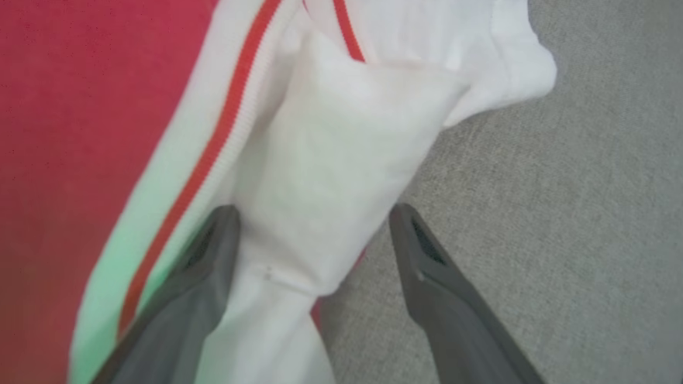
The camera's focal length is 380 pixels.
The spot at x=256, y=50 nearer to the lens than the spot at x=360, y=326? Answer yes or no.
yes

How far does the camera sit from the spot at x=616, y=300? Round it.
14 cm

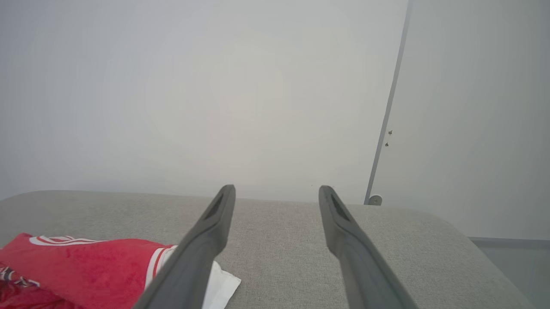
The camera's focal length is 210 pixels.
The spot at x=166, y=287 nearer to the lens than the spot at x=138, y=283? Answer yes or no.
yes

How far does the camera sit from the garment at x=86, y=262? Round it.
26 cm

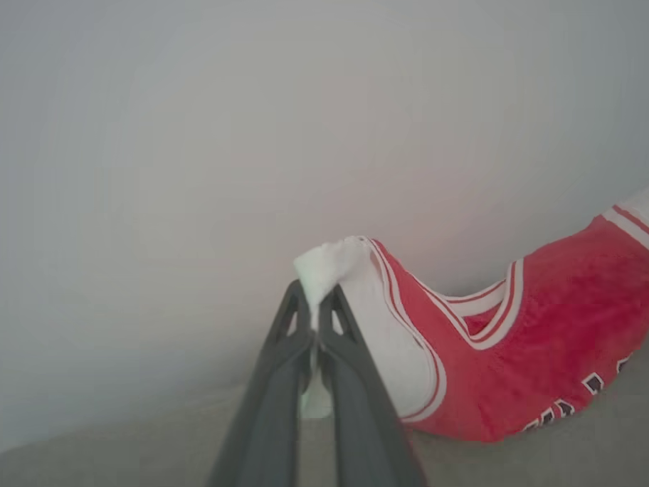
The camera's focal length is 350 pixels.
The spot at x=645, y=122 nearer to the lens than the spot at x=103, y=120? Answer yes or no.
no

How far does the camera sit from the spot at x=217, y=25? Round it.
22 cm

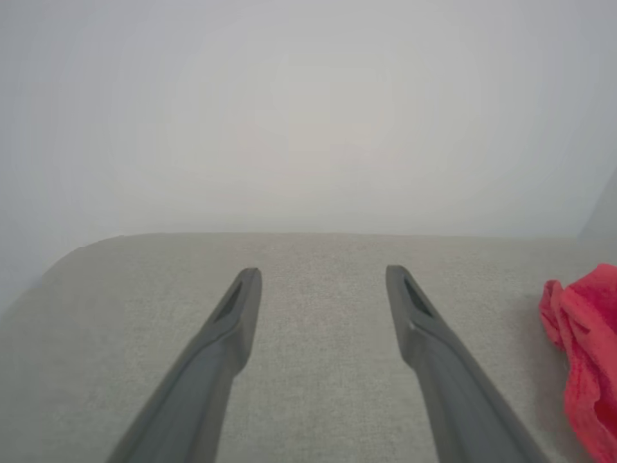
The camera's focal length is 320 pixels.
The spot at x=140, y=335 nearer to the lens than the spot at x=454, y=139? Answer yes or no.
yes

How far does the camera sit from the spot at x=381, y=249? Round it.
41 cm

